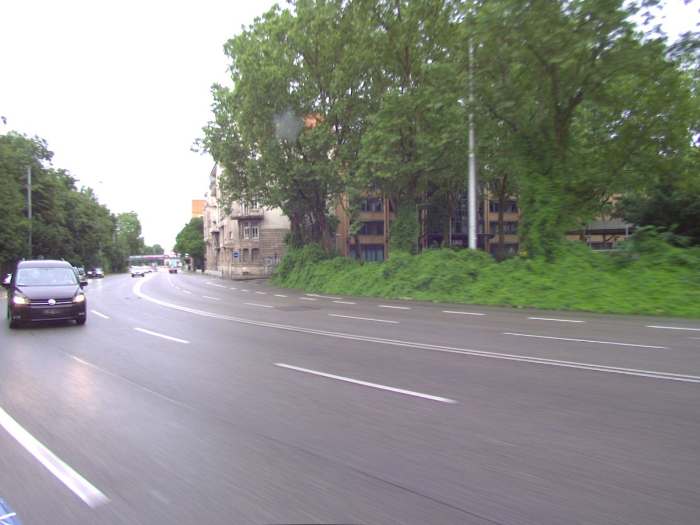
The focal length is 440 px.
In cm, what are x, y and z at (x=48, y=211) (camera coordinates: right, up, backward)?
(-3678, 609, -5055)

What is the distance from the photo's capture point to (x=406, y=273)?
23678 millimetres

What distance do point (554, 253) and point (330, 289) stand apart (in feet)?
41.3

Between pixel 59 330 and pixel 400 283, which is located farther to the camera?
pixel 400 283

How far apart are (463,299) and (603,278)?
210 inches

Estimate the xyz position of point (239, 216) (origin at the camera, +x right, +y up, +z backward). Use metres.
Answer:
(-14.52, 5.87, -56.21)

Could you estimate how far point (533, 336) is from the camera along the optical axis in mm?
9933

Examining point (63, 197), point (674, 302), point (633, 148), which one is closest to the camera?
point (674, 302)

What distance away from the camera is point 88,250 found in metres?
64.9

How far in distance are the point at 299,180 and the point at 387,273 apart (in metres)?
9.60

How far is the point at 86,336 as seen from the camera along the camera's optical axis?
971 centimetres

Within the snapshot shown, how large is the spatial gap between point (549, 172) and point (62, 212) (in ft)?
185

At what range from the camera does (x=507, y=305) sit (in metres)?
18.4

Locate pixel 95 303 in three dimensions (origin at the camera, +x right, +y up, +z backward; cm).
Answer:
(-1179, -186, -1939)

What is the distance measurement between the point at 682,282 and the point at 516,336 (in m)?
10.0

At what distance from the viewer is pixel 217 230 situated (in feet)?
255

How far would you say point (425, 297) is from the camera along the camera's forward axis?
69.6 feet

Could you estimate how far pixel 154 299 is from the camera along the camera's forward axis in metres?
22.1

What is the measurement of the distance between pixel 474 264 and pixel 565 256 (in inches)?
149

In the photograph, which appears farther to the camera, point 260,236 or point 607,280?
point 260,236

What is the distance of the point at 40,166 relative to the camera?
48.7m

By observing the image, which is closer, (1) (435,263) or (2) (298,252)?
(1) (435,263)

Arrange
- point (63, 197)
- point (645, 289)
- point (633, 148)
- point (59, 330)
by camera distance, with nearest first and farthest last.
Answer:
point (59, 330), point (645, 289), point (633, 148), point (63, 197)
